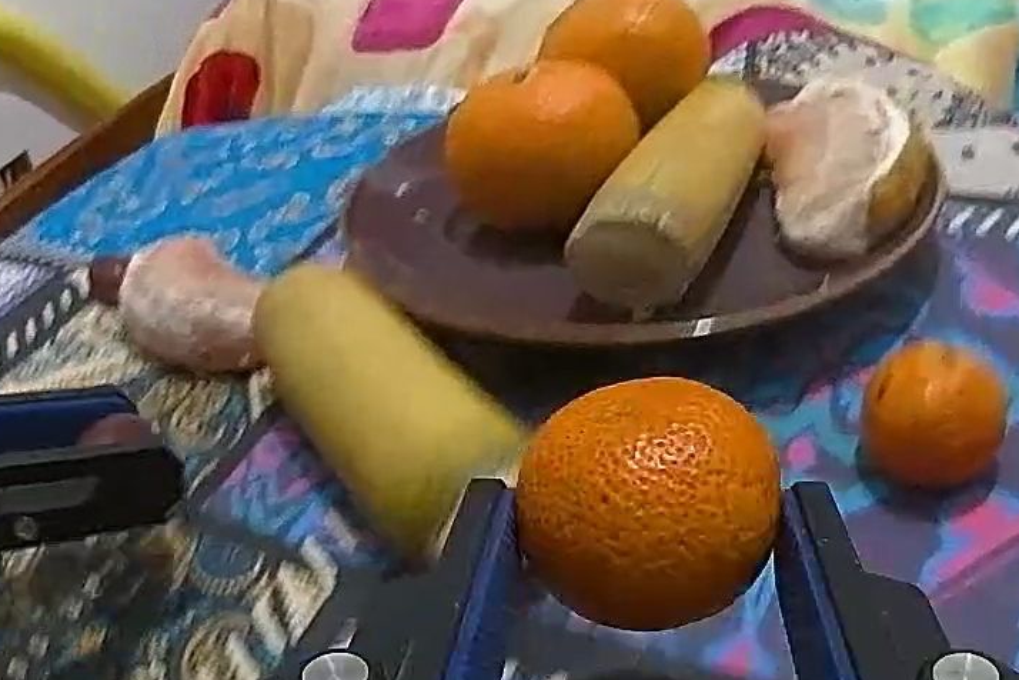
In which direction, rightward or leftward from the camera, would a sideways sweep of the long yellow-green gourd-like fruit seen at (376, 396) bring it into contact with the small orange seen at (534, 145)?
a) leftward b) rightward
b) rightward
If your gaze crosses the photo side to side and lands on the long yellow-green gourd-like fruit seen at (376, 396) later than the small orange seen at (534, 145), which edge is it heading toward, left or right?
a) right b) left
b) left
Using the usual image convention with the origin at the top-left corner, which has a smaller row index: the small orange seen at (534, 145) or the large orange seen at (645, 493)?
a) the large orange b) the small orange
b) the small orange
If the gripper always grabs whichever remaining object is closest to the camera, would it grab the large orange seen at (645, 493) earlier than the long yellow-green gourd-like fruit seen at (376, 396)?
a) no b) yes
b) yes
